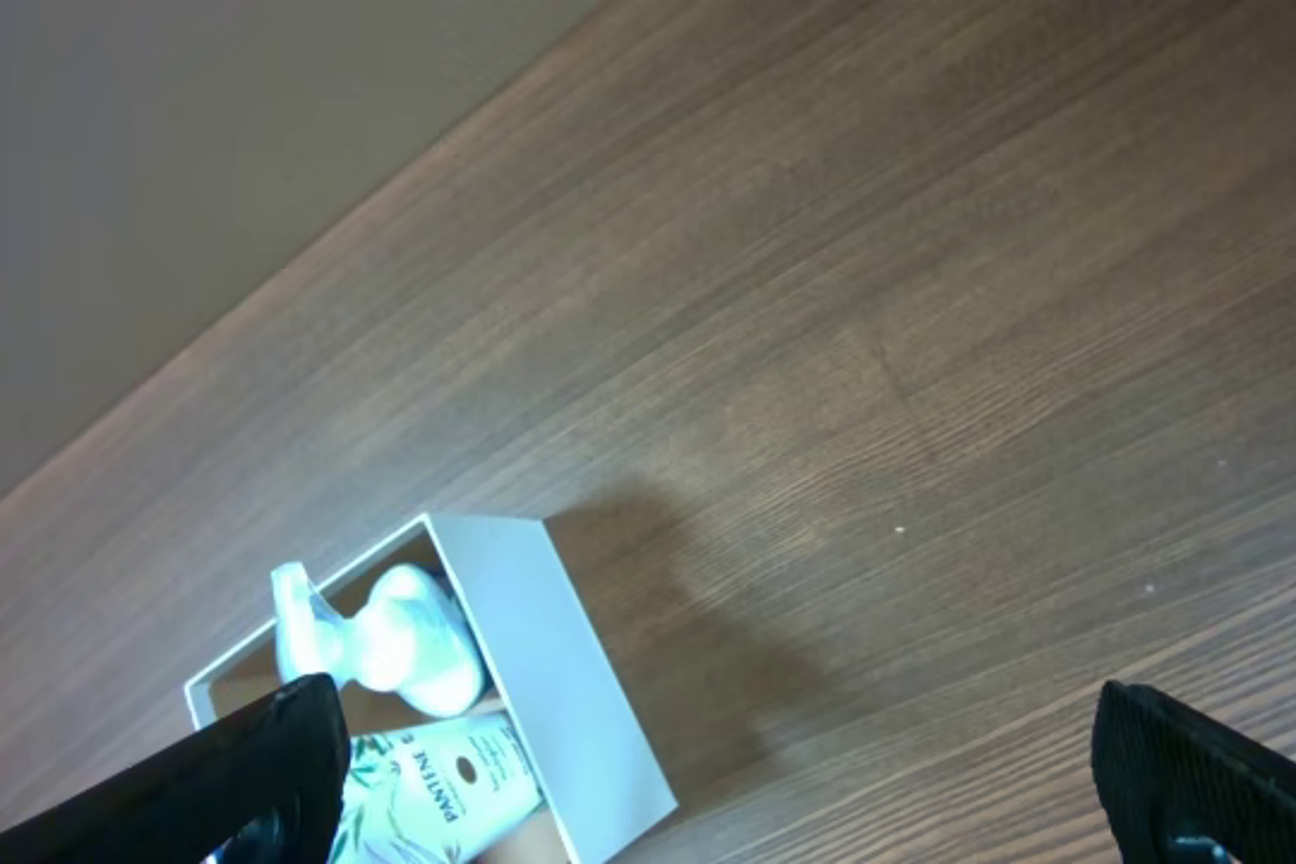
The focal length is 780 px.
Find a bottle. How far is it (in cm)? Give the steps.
Pixel: (397, 649)
Edges: (277, 640), (471, 640)
Span in the image = 471 - 277 = 194 px
Actual span ~ 8.3 cm
Depth = focal length * actual span / span in the image = 780 * 8.3 / 194 = 33.4 cm
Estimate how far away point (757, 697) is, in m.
0.42
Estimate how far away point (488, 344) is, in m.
0.52
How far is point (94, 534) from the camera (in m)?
0.62
